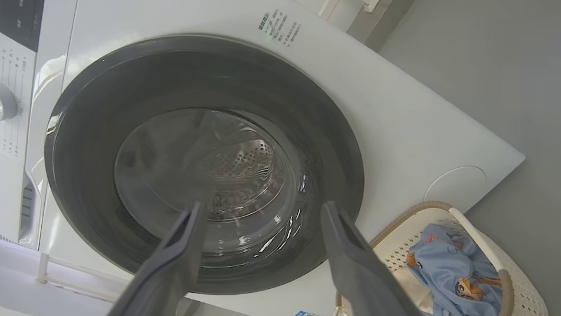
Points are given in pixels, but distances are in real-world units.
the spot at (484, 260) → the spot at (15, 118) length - 0.719m.
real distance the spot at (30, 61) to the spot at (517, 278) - 0.680m.
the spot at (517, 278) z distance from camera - 0.369m.
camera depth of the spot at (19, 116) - 0.388m.
